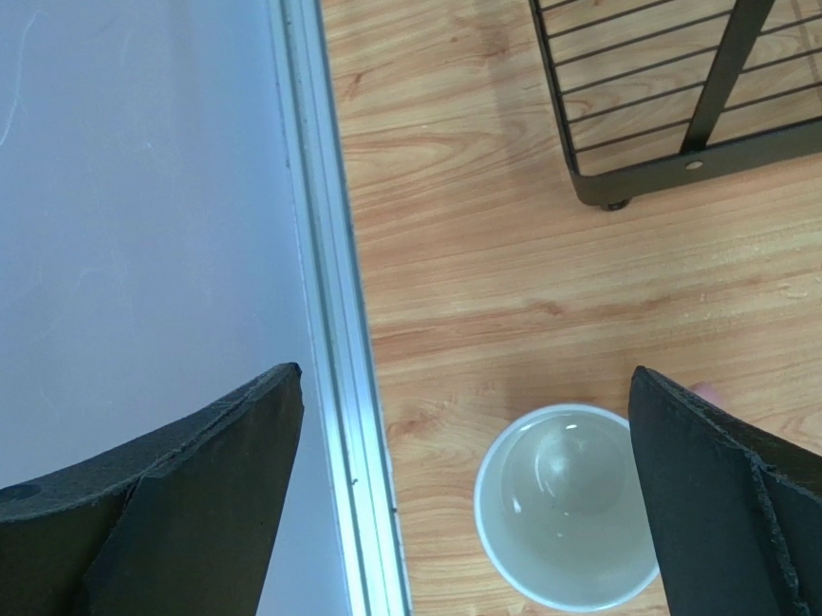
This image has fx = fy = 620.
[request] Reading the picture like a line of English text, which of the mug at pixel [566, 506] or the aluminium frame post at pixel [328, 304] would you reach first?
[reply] the aluminium frame post
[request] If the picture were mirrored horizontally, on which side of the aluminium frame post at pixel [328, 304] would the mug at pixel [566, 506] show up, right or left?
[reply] left
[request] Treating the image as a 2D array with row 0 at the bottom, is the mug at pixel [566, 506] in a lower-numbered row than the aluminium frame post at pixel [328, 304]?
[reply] yes
